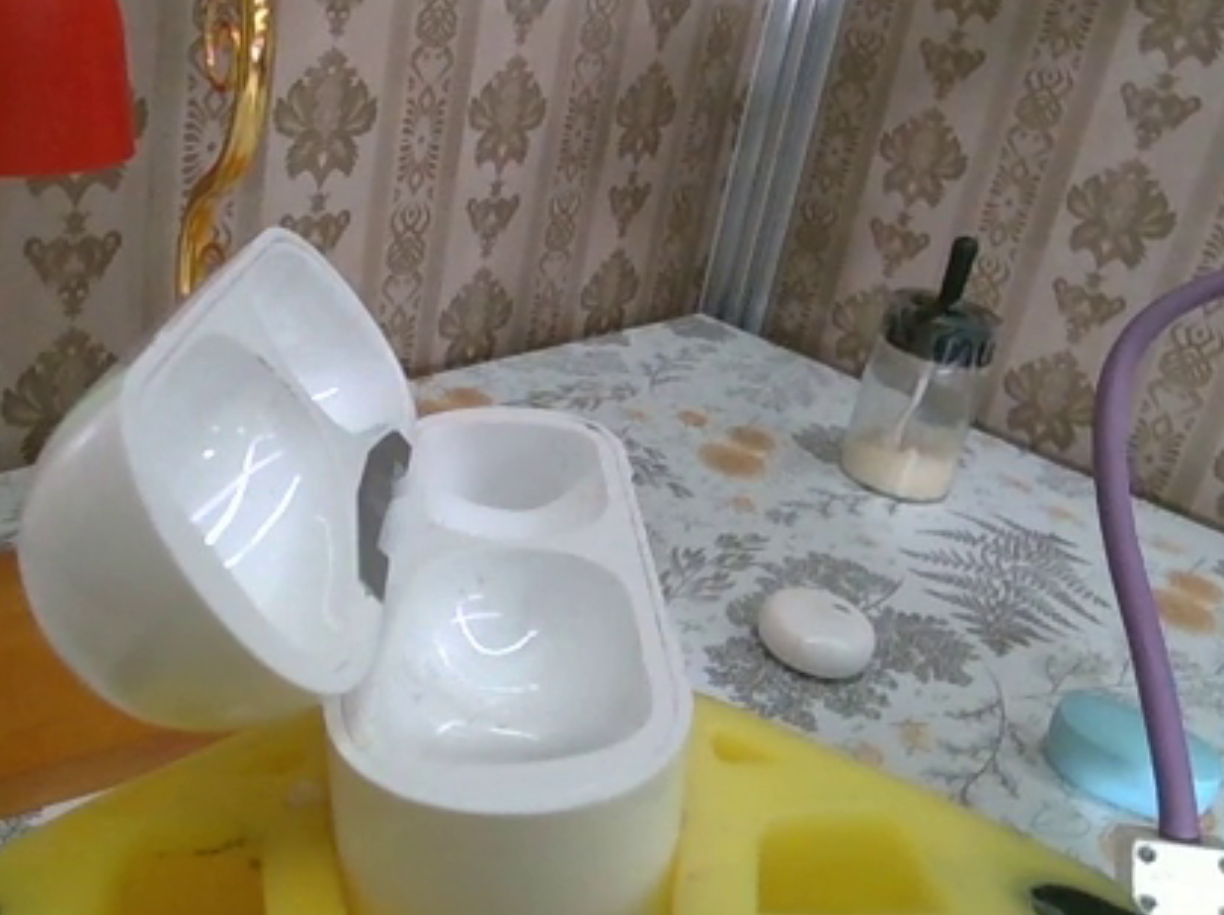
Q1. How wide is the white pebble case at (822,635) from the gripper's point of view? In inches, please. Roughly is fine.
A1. about 2 inches

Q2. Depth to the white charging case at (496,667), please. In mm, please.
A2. about 68 millimetres

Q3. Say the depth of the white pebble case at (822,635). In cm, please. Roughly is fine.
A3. about 48 centimetres

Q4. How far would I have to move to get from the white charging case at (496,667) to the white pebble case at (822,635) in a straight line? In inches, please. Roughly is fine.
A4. about 18 inches

